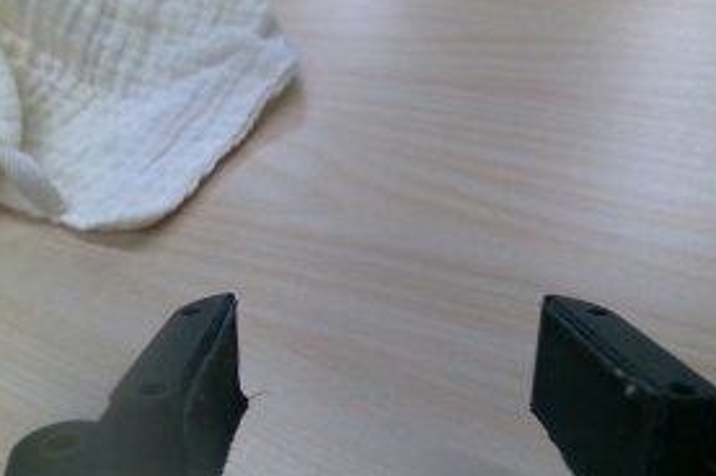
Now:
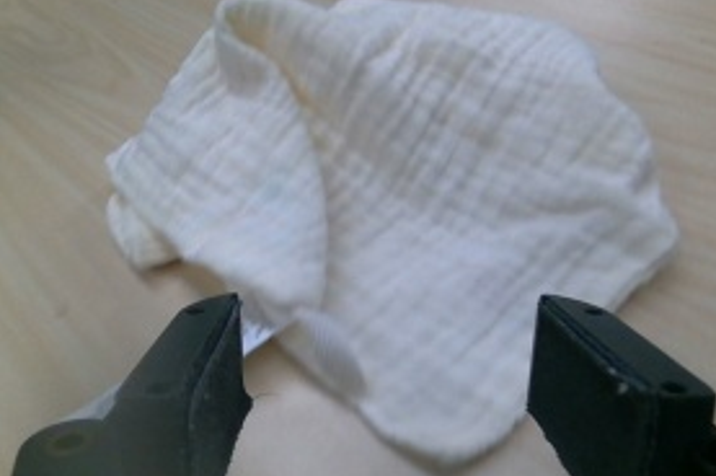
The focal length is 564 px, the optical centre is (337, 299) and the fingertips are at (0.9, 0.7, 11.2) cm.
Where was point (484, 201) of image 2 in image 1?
[158, 71]
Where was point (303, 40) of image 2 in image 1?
out of view
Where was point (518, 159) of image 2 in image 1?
[176, 33]
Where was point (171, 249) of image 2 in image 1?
out of view
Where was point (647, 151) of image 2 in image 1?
[266, 8]
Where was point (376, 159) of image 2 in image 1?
[62, 53]
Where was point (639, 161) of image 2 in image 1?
[261, 15]
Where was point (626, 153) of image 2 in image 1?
[250, 11]
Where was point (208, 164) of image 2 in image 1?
out of view
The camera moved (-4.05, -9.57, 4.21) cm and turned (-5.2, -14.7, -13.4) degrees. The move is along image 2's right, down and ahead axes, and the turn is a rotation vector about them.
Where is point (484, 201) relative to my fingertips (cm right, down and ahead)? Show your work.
In image 1: (158, 71)
Lens distortion: small
With the camera's turn undone = (158, 71) rotated by (5.2, 14.7, 13.4) degrees = (366, -1)
Shift in y = -1 - 201 = -202 px
Pixels from centre = -1 - 299 = -300 px
Depth = (focal length * move down - pixels from centre * move ahead) / shift = (564 * (-9.57) - (-300) * 4.21) / (-202) = (-5397.48 - (-1263)) / (-202) = -4134.48 / (-202) = 20.5 cm
Right of the camera = (x - centre x) * depth / focal length = (484 - 337) * 20.5 / 564 = 5.3 cm
Down from the camera = (y - centre y) * depth / focal length = (201 - 299) * 20.5 / 564 = -3.6 cm
From the fingertips = (right, down, depth) - fingertips = (5.3, -3.6, 20.5) - (0.9, 0.7, 11.2) = (4.4, -4.3, 9.3) cm
If I closed now, would that point be between the fingertips? no
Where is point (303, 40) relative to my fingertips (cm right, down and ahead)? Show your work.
In image 1: out of view, so can't triangulate
Depth by eye: about 20.1 cm
Right of the camera = (x - centre x) * depth / focal length = (303 - 337) * 20.1 / 564 = -1.2 cm
Down from the camera = (y - centre y) * depth / focal length = (40 - 299) * 20.1 / 564 = -9.2 cm
From the fingertips = (right, down, depth) - fingertips = (-1.2, -9.2, 20.1) - (0.9, 0.7, 11.2) = (-2.1, -9.9, 8.9) cm
If I closed now, would that point be between the fingertips? no
